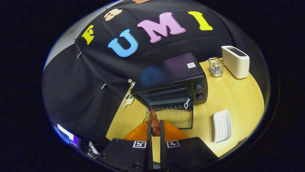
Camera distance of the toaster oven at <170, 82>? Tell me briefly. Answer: 26.3 cm from the camera.
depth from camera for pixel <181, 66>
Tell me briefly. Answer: The camera is 30.1 cm from pixel <181, 66>.
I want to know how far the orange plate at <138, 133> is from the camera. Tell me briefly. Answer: About 9.0 cm.
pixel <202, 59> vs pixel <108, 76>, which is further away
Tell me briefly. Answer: Pixel <108, 76> is deeper.
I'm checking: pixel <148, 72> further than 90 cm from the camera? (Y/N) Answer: N
